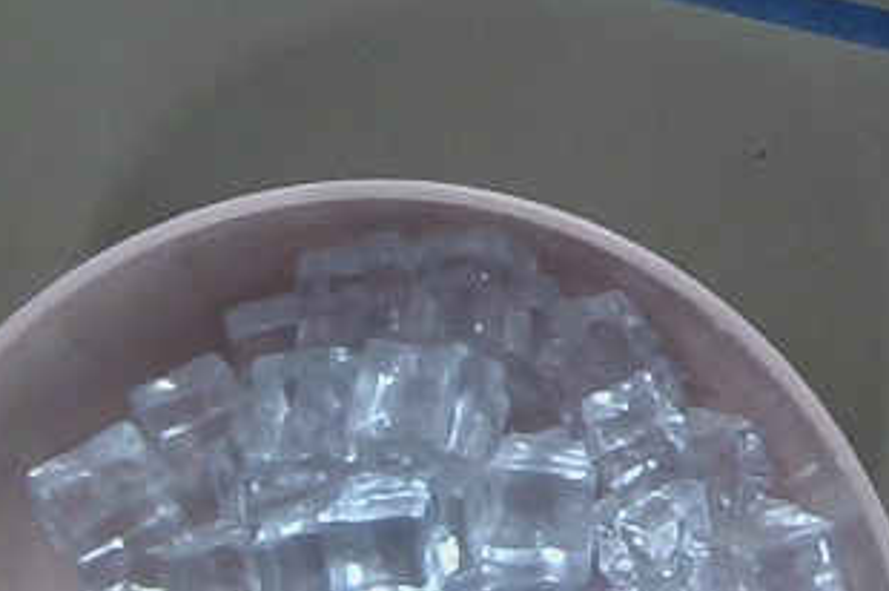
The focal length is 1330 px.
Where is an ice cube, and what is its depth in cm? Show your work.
Location: (543, 477)
Edge pixels: (530, 572), (539, 435)
Size in the image = √((539 - 530)² + (572 - 435)²) = 137 px
Real size ≈ 2.9 cm
Depth = focal length · real size / size in the image = 1330 · 2.9 / 137 = 28.2 cm
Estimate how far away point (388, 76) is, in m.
0.340
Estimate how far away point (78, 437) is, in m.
0.289
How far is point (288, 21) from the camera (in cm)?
34.1
